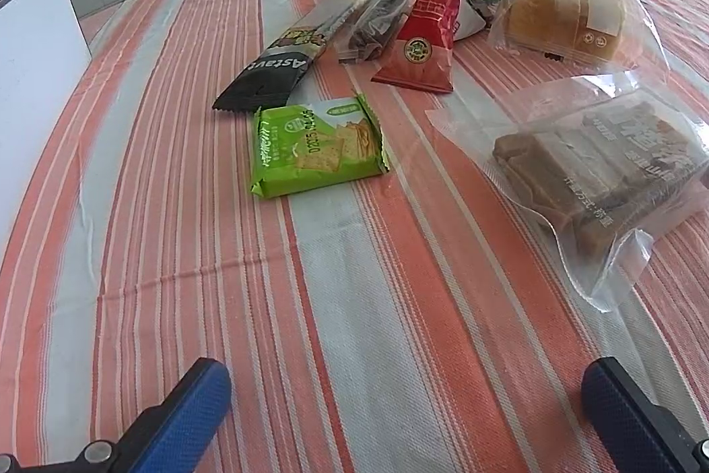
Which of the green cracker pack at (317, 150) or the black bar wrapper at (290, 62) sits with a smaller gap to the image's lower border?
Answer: The green cracker pack
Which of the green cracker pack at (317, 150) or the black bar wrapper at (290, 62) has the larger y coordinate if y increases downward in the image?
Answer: The green cracker pack
